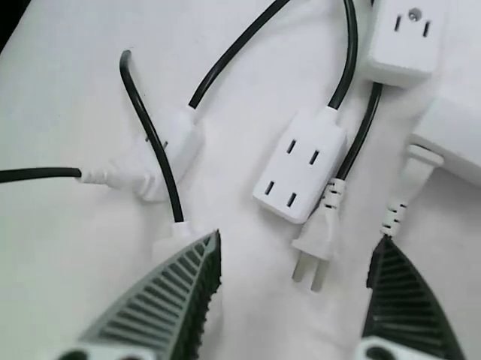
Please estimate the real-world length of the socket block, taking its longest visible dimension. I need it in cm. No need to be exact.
5 centimetres or so.

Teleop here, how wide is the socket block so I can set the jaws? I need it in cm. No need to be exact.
Somewhere near 3 centimetres.

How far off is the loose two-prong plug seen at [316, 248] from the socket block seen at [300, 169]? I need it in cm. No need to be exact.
Estimated: 4 centimetres.

